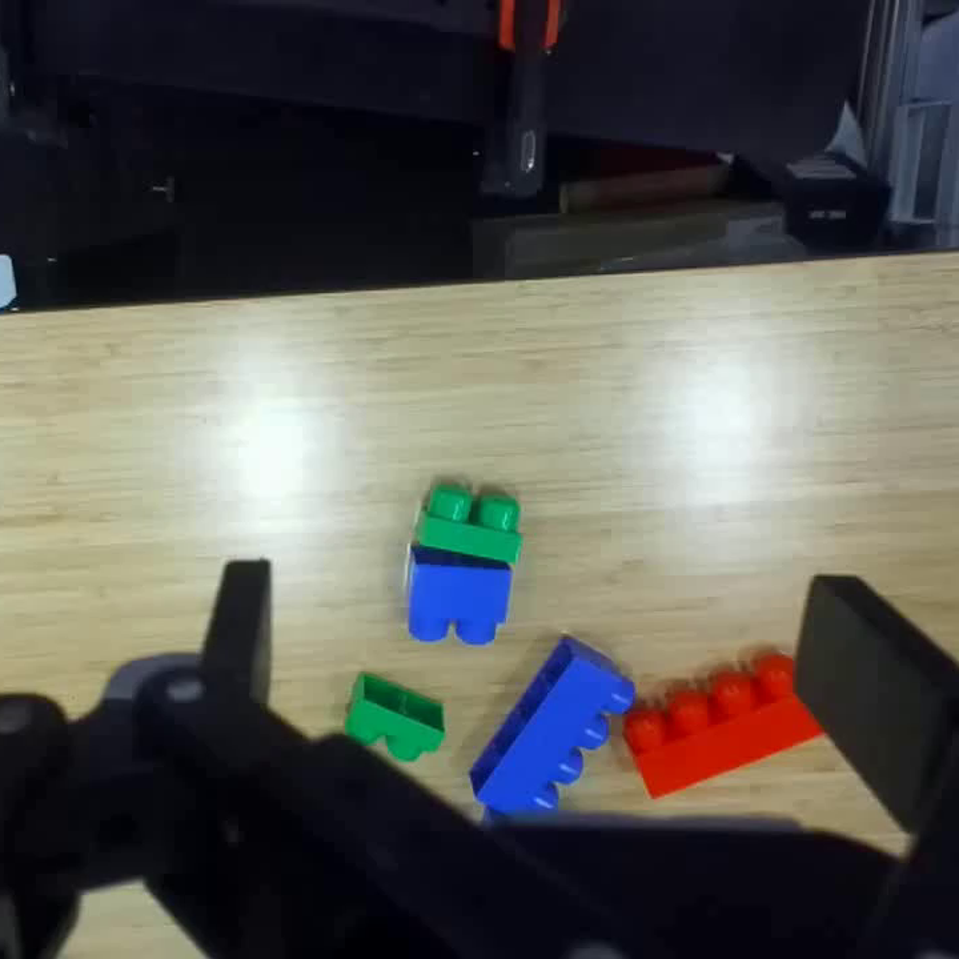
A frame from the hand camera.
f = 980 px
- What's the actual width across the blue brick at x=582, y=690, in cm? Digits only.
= 5.7
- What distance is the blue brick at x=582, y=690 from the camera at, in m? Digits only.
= 0.647
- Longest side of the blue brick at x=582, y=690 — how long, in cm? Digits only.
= 13.6
